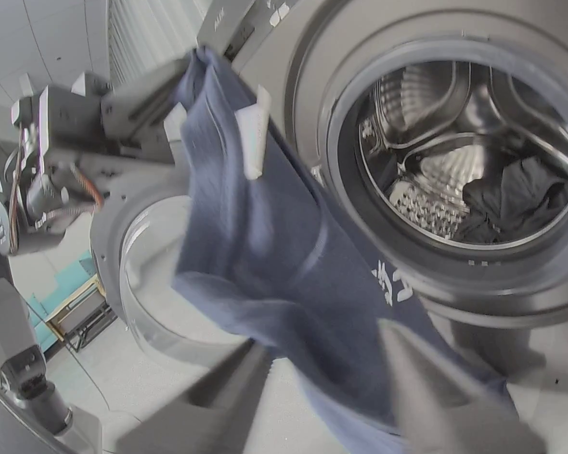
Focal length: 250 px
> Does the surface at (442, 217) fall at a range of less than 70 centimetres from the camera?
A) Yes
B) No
A) Yes
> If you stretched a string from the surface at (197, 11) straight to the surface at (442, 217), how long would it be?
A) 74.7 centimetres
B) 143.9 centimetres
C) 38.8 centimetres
B) 143.9 centimetres
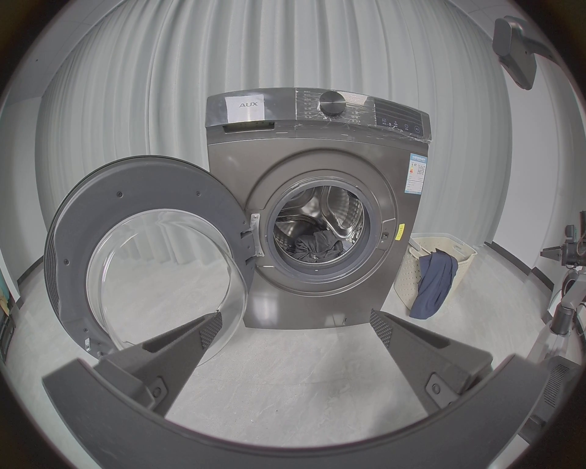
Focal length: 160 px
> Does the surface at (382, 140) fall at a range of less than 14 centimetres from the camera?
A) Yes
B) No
B) No
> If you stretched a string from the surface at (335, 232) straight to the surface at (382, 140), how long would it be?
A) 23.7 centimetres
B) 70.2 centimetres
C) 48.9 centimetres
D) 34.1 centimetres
C) 48.9 centimetres
